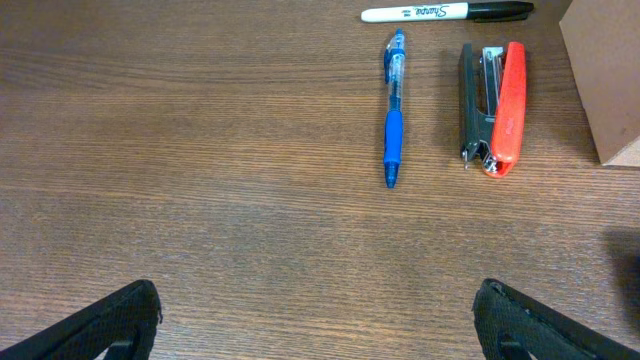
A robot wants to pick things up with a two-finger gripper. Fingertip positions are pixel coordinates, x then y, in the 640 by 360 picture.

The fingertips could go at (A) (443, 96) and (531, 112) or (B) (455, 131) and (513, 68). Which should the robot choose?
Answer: A

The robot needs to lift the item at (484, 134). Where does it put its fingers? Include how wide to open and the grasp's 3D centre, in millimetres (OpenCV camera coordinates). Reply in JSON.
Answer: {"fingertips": [[441, 102], [534, 115]], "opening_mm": 60, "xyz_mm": [114, -49, 221]}

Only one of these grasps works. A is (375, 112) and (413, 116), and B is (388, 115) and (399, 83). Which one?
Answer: A

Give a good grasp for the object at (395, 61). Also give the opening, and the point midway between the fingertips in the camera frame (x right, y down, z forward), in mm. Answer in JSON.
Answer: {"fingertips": [[373, 101], [415, 102]], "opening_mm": 30, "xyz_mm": [53, -58, 237]}

